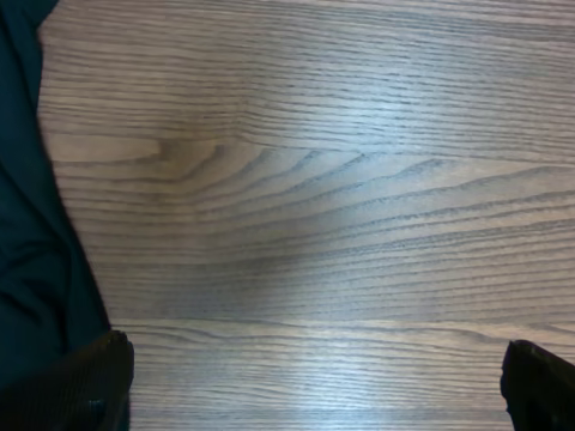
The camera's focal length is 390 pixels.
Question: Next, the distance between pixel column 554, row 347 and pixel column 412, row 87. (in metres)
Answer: 0.227m.

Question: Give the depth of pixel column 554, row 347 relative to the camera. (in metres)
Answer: 0.283m.

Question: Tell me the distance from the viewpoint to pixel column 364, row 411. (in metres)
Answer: 0.292m.

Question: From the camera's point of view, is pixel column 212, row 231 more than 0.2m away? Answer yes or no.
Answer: Yes.

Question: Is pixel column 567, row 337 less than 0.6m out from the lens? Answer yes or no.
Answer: Yes.

